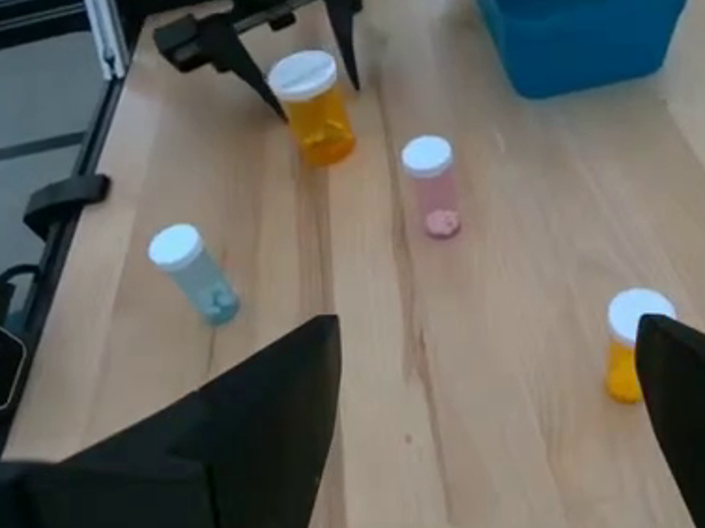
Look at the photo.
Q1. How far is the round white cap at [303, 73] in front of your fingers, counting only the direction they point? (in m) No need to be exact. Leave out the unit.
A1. 0.30

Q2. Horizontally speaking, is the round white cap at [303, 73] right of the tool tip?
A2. No

